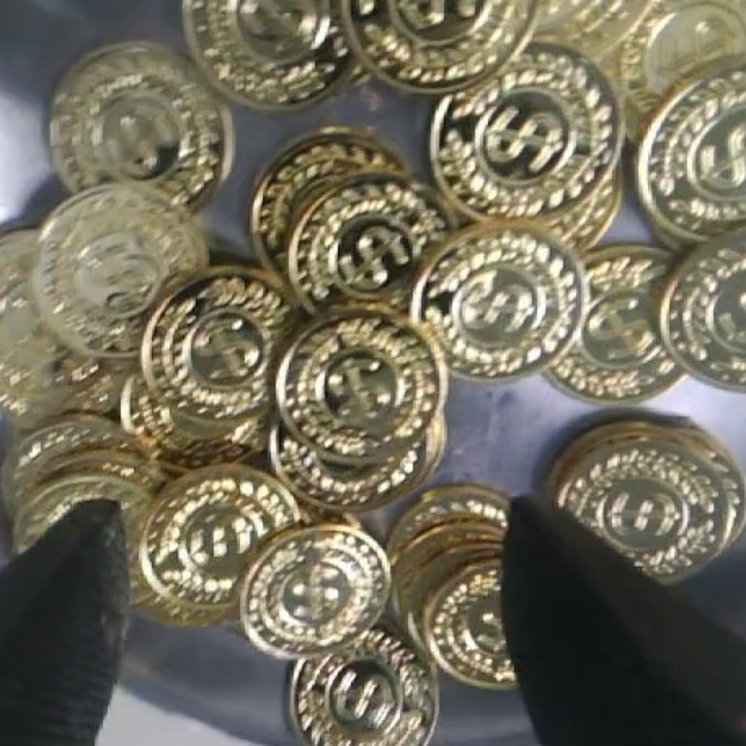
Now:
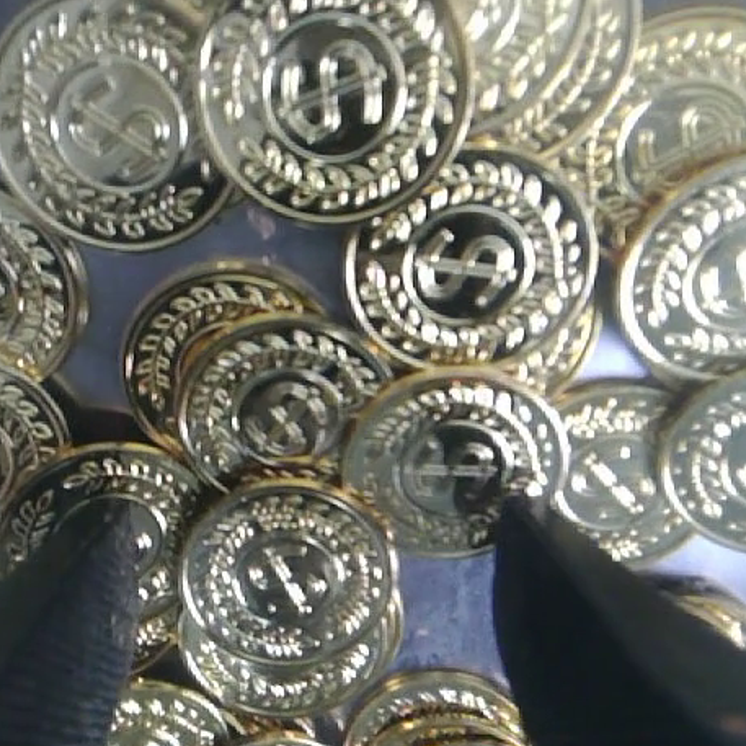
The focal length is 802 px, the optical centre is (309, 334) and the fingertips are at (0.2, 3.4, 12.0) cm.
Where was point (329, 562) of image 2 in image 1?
[393, 377]
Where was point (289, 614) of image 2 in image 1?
[358, 418]
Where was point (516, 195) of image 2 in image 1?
[568, 80]
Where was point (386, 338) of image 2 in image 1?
[456, 194]
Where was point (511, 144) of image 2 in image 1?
[567, 40]
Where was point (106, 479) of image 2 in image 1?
[229, 296]
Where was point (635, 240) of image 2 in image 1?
[653, 122]
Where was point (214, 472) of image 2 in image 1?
[311, 298]
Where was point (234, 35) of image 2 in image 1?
out of view
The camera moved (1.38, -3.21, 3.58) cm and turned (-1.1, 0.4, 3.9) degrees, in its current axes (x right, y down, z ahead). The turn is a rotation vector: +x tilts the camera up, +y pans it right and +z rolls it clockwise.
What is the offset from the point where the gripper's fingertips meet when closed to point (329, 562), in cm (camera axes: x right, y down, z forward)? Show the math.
Match in image 1: (393, 377)
Lens distortion: small
Without the rotation = (393, 377) rotated by (1.1, -0.4, -3.9) degrees = (389, 356)
Disparity in y = 356 - 562 = -206 px
Pixels from centre = 356 - 334 = 22 px
Depth = (focal length · move down - pixels from centre · move ahead) / disparity = (802 · (-3.21) - 22 · 3.58) / (-206) = (-2574.42 - 78.76) / (-206) = -2653.18 / (-206) = 12.9 cm
Right of the camera = (x - centre x) · depth / focal length = (329 - 309) · 12.9 / 802 = 0.3 cm
Down from the camera = (y - centre y) · depth / focal length = (562 - 334) · 12.9 / 802 = 3.7 cm
Offset = (right, down, depth) - fingertips = (0.3, 3.7, 12.9) - (0.2, 3.4, 12.0) = (0.1, 0.3, 0.9) cm
If I closed now, would that point be between the fingertips? maybe
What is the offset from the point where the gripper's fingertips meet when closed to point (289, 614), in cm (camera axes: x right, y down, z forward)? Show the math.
Match in image 1: (358, 418)
Lens distortion: small
Without the rotation = (358, 418) rotated by (1.1, -0.4, -3.9) degrees = (357, 399)
Disparity in y = 399 - 614 = -215 px
Pixels from centre = 399 - 334 = 65 px
Depth = (focal length · move down - pixels from centre · move ahead) / disparity = (802 · (-3.21) - 65 · 3.58) / (-215) = (-2574.42 - 232.7) / (-215) = -2807.12 / (-215) = 13.1 cm
Right of the camera = (x - centre x) · depth / focal length = (289 - 309) · 13.1 / 802 = -0.3 cm
Down from the camera = (y - centre y) · depth / focal length = (614 - 334) · 13.1 / 802 = 4.6 cm
Offset = (right, down, depth) - fingertips = (-0.3, 4.6, 13.1) - (0.2, 3.4, 12.0) = (-0.5, 1.2, 1.1) cm
If I closed now, would that point be between the fingertips? maybe
